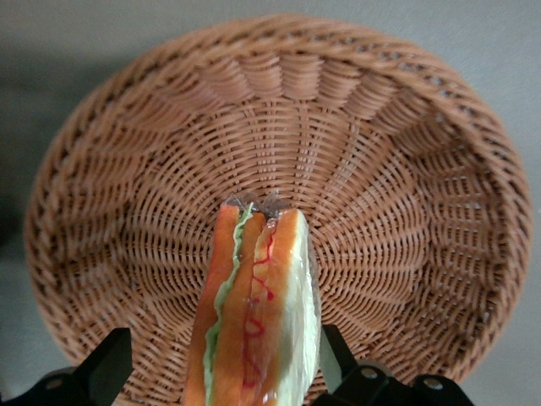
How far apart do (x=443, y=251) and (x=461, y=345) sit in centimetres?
6.3

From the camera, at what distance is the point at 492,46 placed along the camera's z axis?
0.193 m

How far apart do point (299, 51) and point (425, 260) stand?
167 millimetres

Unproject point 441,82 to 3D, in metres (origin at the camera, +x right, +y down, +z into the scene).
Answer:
(0.082, -0.061, 0.159)

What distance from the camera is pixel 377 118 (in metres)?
0.188

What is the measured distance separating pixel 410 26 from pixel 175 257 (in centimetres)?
20.1

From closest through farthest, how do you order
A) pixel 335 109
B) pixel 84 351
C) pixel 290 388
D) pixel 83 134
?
1. pixel 290 388
2. pixel 83 134
3. pixel 335 109
4. pixel 84 351

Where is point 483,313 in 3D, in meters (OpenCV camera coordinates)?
(0.135, 0.068, 0.209)

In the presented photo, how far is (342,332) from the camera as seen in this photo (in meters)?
0.249

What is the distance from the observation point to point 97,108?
6.06 inches

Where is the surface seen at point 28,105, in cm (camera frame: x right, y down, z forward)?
(-14.4, -6.0, 19.2)

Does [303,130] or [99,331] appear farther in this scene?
[99,331]

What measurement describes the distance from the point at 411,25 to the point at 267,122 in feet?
0.326

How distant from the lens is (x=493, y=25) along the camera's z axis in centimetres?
18.9

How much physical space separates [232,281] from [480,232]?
15.5cm

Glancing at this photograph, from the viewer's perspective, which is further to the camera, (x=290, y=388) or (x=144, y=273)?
(x=144, y=273)

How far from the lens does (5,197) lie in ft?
0.696

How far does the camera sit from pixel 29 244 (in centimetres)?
17.9

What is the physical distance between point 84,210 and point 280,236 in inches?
4.51

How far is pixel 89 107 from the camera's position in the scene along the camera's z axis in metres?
0.152

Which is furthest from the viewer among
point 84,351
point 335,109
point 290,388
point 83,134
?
point 84,351

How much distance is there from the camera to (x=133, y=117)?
0.168 metres

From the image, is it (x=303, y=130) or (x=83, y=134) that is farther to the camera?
(x=303, y=130)
